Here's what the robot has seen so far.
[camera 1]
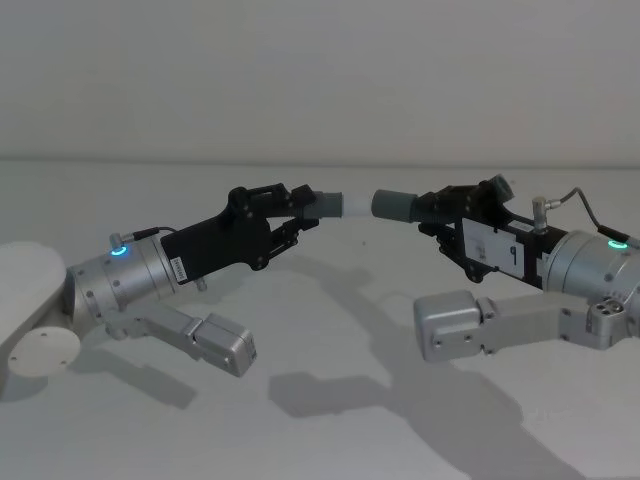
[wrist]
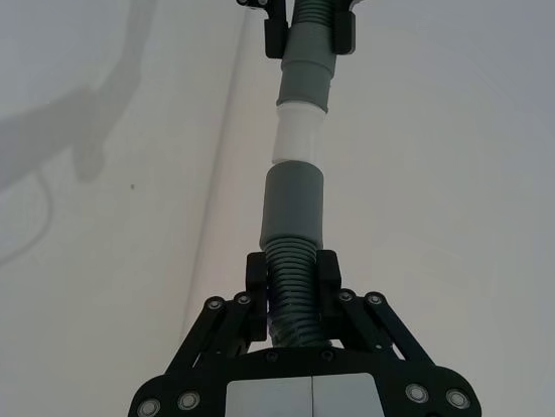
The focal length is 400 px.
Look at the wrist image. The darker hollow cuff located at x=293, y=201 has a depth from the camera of 16.9 cm.
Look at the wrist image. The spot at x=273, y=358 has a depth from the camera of 11.9 cm.
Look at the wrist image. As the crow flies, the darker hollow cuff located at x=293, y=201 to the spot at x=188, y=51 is 22.1 cm.
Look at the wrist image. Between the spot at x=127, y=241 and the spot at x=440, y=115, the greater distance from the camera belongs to the spot at x=440, y=115.
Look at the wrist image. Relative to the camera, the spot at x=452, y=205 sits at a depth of 43.3 cm.
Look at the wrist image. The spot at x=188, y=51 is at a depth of 33.1 cm.
